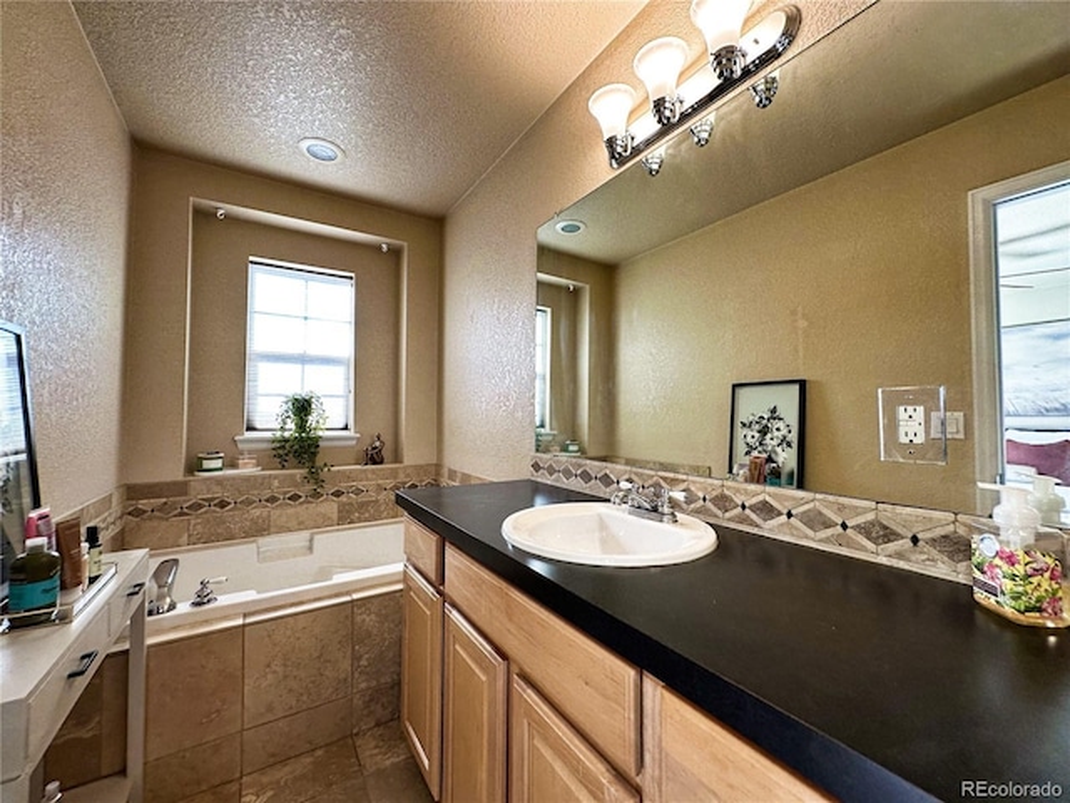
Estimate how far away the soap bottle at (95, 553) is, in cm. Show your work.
Endpoints: (92, 524), (95, 581)
Real size ≈ 14.5 cm
Size in the image = √((95 - 92)² + (581 - 524)²) = 57 px
Focal length ≈ 450 px
Depth = focal length · real size / size in the image = 450 · 14.5 / 57 = 114.5 cm
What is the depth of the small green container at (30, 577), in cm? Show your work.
Endpoints: (36, 537), (32, 625)
Real size ≈ 17.7 cm
Size in the image = √((36 - 32)² + (625 - 537)²) = 88 px
Depth = focal length · real size / size in the image = 450 · 17.7 / 88 = 90.5 cm
